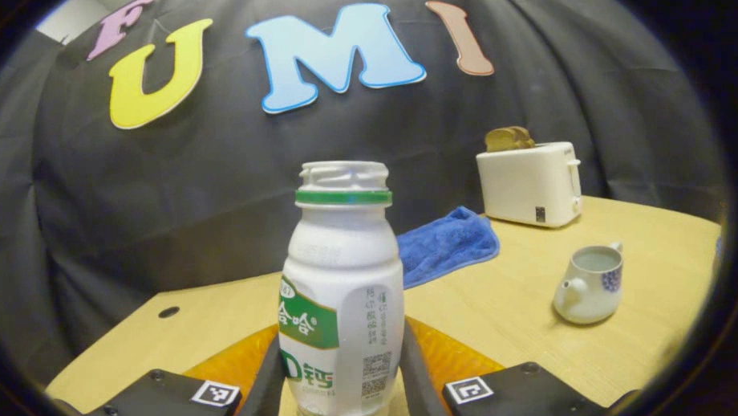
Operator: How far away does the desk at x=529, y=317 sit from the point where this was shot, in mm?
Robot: 218 millimetres.
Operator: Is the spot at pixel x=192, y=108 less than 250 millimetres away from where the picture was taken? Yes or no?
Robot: No.
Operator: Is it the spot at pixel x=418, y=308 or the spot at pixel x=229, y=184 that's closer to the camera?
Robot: The spot at pixel x=418, y=308.
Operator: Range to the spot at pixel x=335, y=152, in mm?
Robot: 484 millimetres.
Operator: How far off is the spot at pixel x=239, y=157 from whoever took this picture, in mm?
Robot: 440 millimetres.
